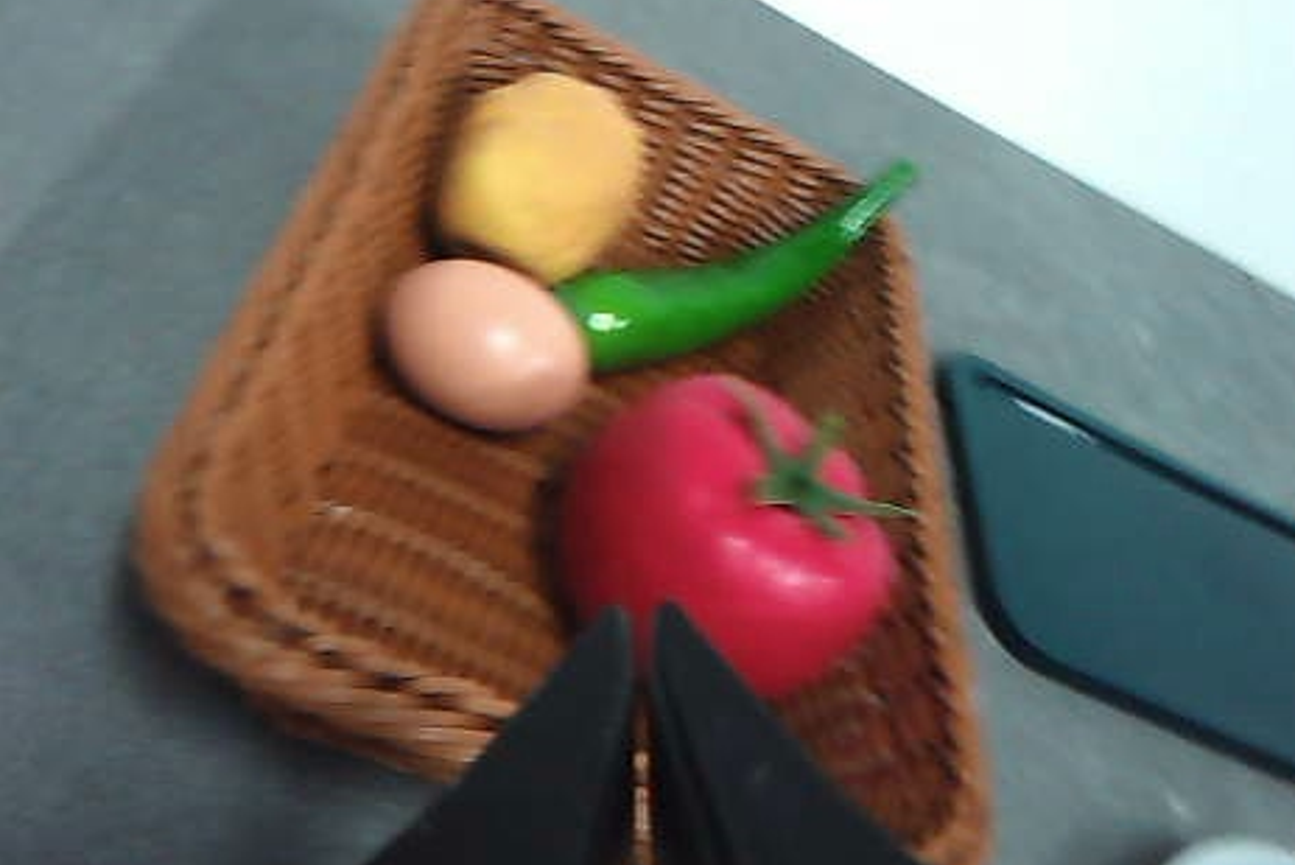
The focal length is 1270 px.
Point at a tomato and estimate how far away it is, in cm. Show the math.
Position in the image: (728, 536)
Edges: (574, 461), (887, 596)
Apparent size = √((887 - 574)² + (596 - 461)²) = 341 px
True size ≈ 8.3 cm
Depth = focal length · true size / apparent size = 1270 · 8.3 / 341 = 30.9 cm
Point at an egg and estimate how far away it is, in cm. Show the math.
Position in the image: (485, 345)
Edges: (393, 292), (575, 401)
Apparent size = √((575 - 393)² + (401 - 292)²) = 212 px
True size ≈ 5.8 cm
Depth = focal length · true size / apparent size = 1270 · 5.8 / 212 = 34.7 cm
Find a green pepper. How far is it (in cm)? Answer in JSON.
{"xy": [711, 286], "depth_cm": 42.0}
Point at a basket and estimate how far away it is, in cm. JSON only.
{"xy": [286, 502], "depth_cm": 30.1}
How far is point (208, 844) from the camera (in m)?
0.257
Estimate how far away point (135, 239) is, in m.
0.358
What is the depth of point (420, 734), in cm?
23.1
